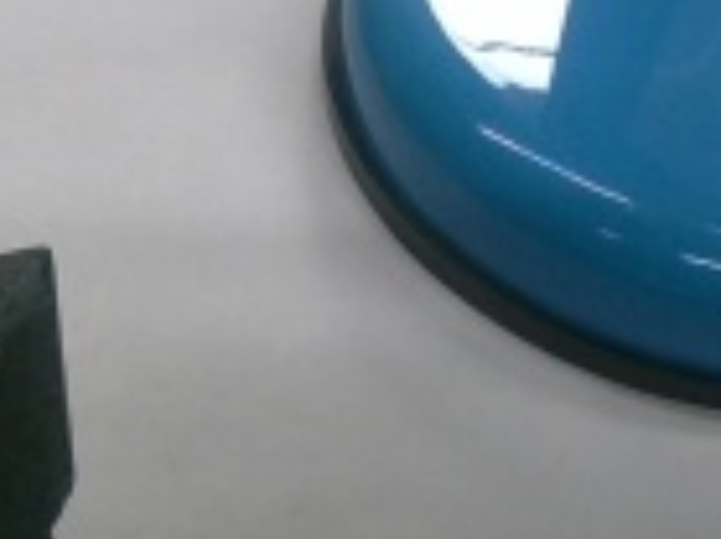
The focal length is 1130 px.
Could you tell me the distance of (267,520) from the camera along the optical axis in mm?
148

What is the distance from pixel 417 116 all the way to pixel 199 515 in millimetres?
67

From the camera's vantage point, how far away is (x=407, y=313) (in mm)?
171

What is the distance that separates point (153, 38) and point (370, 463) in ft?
0.309

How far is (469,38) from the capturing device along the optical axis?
0.176 metres

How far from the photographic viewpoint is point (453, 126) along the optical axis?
16.8 cm

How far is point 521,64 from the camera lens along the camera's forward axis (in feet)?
0.568

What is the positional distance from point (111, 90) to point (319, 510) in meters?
0.087

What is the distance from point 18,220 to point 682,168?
10.1 cm

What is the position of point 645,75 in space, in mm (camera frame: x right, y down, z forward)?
(44, -30, 172)

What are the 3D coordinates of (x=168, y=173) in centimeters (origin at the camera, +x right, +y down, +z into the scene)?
(-3.1, -1.6, 18.5)

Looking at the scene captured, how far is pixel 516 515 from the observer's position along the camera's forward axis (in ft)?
0.495

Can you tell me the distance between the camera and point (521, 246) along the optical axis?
163mm

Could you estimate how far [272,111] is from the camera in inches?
7.72

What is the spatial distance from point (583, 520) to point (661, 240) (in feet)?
0.132

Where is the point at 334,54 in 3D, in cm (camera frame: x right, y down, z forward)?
(-0.4, -3.6, 19.2)

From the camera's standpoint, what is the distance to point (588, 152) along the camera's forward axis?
0.535 ft

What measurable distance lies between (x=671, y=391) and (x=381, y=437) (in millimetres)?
43
